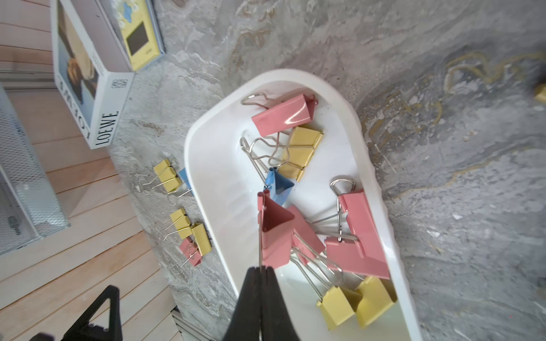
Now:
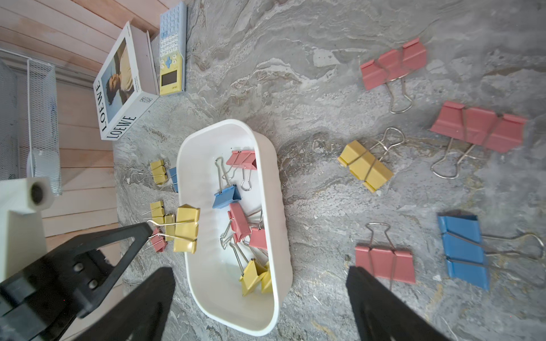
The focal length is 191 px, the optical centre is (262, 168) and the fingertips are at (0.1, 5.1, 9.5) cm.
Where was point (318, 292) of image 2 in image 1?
[465, 326]
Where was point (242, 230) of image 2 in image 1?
[311, 245]
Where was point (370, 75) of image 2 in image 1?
out of view
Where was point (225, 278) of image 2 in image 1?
[293, 296]
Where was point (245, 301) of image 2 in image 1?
[337, 335]
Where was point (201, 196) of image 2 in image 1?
[232, 205]
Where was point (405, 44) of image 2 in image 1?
out of view
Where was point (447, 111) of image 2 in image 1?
out of view
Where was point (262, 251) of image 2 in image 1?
[351, 271]
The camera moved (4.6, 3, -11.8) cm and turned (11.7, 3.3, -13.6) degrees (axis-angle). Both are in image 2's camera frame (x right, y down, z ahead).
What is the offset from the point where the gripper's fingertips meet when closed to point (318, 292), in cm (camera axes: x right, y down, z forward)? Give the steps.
In image 1: (465, 326)
Lens distortion: small
Without the rotation = (465, 326) rotated by (-11.7, -3.3, 13.6) degrees = (435, 449)
Disparity in y = 449 - 292 = 157 px
Pixels from centre = 449 - 168 = 281 px
Depth = (focal length * move down - pixels from centre * move ahead) / disparity = (191 * 3 - 281 * (-11.8)) / 157 = (573 - (-3315.8)) / 157 = 3888.8 / 157 = 24.8 cm
Right of the camera: about 7.3 cm
Down from the camera: about 15.1 cm
From the fingertips = (right, down, depth) - fingertips = (7.3, 15.1, 24.8) - (0.1, 5.1, 9.5) = (7.2, 10.0, 15.3) cm
If I closed now, would that point be between the fingertips? no
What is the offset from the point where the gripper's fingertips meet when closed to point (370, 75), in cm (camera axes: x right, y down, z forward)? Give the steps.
In image 1: out of view, so can't triangulate
Estimated depth: about 19.2 cm
Right of the camera: about 11.0 cm
Down from the camera: about -8.7 cm
From the fingertips = (right, down, depth) - fingertips = (11.0, -8.7, 19.2) - (0.1, 5.1, 9.5) = (10.9, -13.8, 9.7) cm
If I closed now, would that point be between the fingertips? no
